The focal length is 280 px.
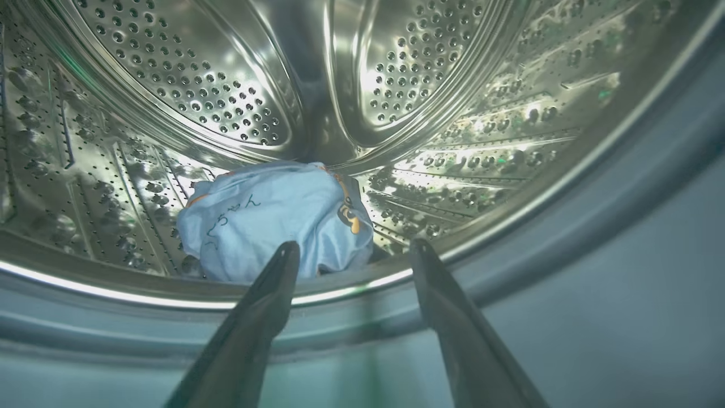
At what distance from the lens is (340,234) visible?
0.177 metres

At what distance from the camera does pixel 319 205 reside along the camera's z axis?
7.09 inches

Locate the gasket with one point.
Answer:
(621,220)

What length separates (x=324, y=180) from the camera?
18.7cm
